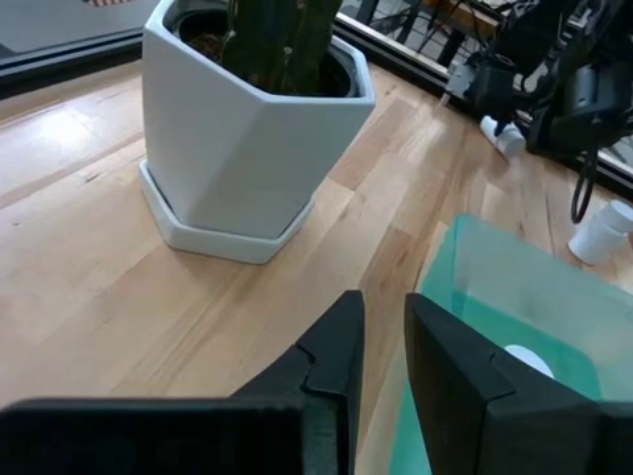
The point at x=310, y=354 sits 72 mm from the camera.
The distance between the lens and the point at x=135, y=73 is 452 mm.
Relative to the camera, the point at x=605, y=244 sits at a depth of 441 mm.
